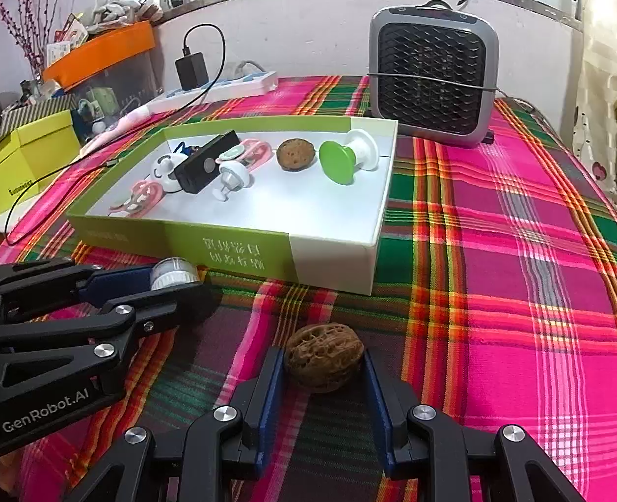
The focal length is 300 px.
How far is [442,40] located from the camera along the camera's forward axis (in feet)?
0.61

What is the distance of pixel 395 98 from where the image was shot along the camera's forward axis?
0.24 m

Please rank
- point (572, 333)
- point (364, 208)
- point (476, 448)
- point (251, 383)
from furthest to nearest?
point (364, 208)
point (572, 333)
point (251, 383)
point (476, 448)

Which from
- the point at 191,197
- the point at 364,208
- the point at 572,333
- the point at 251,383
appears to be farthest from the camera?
the point at 191,197

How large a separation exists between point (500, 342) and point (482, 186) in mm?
136

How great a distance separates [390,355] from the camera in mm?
123

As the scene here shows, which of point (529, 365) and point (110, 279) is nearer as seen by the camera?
point (529, 365)

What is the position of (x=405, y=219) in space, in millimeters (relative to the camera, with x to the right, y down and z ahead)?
(60, -21, 182)

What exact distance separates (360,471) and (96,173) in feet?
1.42

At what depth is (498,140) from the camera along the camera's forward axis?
26.7 cm

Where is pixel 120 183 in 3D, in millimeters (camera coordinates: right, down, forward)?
(-176, -67, 240)

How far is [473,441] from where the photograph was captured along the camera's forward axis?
0.06 metres

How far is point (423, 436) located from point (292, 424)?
60mm

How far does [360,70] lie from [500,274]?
0.53 m

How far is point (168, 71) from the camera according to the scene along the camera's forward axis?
59.2cm

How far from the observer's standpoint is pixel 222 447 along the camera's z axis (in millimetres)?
64

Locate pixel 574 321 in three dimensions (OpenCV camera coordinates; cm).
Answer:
(14.7, 3.5, 11.5)

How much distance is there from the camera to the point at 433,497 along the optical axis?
1.64 inches

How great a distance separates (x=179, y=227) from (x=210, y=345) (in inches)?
2.47

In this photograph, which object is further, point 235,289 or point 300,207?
point 300,207

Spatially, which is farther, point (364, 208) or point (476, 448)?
point (364, 208)

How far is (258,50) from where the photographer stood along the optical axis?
53.0 centimetres

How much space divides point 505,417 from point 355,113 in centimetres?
32.6
